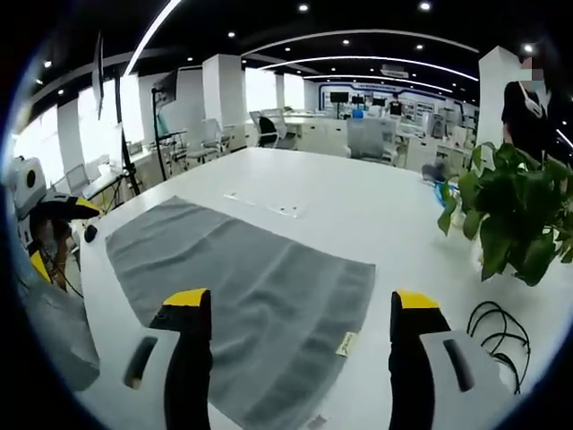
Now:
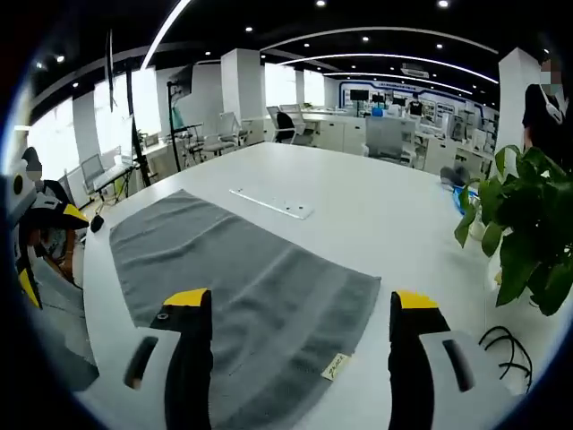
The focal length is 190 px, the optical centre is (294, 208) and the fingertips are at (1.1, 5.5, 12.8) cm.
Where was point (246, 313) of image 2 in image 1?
[259, 305]
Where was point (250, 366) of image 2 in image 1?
[269, 353]
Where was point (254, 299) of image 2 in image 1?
[265, 292]
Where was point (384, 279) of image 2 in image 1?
[378, 265]
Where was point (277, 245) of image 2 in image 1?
[278, 243]
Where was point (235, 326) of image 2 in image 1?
[250, 317]
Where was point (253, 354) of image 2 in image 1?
[271, 341]
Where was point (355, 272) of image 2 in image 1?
[352, 261]
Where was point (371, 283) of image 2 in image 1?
[367, 269]
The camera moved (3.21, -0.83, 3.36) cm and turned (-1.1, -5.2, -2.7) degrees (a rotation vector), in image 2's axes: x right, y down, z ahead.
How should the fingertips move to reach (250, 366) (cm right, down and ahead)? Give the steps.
In image 1: (269, 353)
Lens distortion: too large to triangulate
Depth by eye ≈ 16.9 cm
Right of the camera ≈ -5.6 cm
Down from the camera ≈ 19.9 cm
From the fingertips = (right, down, depth) − fingertips = (-5.6, 19.9, 16.9) − (1.1, 5.5, 12.8) = (-6.7, 14.4, 4.1) cm
Would the fingertips close on that exact spot? no
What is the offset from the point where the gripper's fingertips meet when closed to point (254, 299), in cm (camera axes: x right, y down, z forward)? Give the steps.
In image 1: (265, 292)
Lens distortion: small
Corrected for the turn = (265, 292) rotated by (1.1, 5.2, 2.7) degrees = (279, 286)
Shift in x = 279 − 254 = 25 px
Pixels from centre = 279 − 294 = -15 px
Depth = (focal length × move right − pixels from centre × move ahead) ÷ shift = (190 × 3.21 − (-15) × 3.36) ÷ 25 = (609.9 − (-50.4)) ÷ 25 = 660.3 ÷ 25 = 26.4 cm
Right of the camera ≈ -6.2 cm
Down from the camera ≈ 14.2 cm
From the fingertips = (right, down, depth) − fingertips = (-6.2, 14.2, 26.4) − (1.1, 5.5, 12.8) = (-7.3, 8.7, 13.6) cm
Would the fingertips close on that exact spot? no
